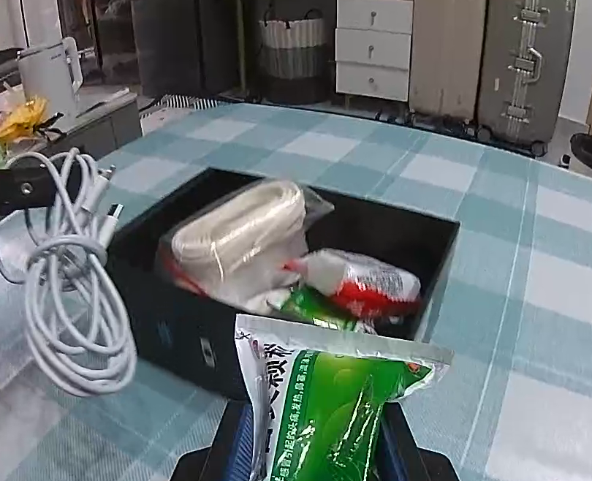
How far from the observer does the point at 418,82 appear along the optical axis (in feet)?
5.94

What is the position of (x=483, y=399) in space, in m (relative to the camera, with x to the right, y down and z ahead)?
(0.107, 0.088, 0.228)

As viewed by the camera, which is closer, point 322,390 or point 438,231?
point 322,390

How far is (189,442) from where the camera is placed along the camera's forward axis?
0.21 meters

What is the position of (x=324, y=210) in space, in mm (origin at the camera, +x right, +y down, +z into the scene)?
(16, -17, 261)

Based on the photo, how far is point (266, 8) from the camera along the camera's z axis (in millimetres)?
2268

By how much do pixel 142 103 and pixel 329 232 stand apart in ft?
8.00

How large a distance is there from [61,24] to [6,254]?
3126 millimetres

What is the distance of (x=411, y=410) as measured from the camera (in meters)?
0.23

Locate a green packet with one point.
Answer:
[314,305]

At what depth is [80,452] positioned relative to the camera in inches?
8.00

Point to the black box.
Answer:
(438, 254)

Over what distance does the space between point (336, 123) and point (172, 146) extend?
0.733ft

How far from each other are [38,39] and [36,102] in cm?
252.8

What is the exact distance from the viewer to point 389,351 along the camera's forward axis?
12.6 cm

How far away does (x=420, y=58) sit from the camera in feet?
5.73

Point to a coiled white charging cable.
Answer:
(80, 298)

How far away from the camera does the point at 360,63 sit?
1894mm

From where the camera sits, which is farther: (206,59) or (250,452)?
(206,59)
